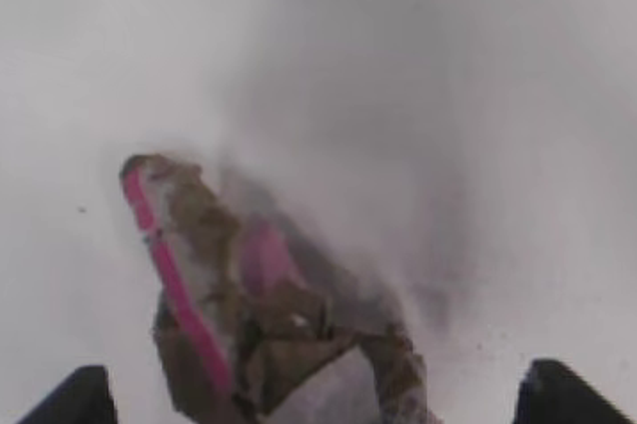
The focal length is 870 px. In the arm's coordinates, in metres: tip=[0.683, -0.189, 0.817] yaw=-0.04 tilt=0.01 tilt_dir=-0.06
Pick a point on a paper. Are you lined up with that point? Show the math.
Paper: at (282, 366)
Where the gripper would land: (311, 388)
Gap right in the image ≈ -0.004 m
Gap up in the image ≈ 0.004 m
Image right, in the arm's axes = (cos(yaw), sin(yaw)) = (cos(-0.04), sin(-0.04)) = (0.999, -0.040)
Image up, in the arm's axes = (-sin(yaw), cos(yaw)) = (0.040, 0.999)
Move = gap right × image right + gap up × image up = -0.004 × (0.999, -0.040) + 0.004 × (0.040, 0.999) = (-0.004, 0.004) m
New position = tip + move = (0.683, -0.189) + (-0.004, 0.004) = (0.679, -0.185) m
Length of the move = √((-0.004)² + 0.004²) = 0.006 m
Lined up (within 0.02 m)? 0.006 < 0.02, so yes
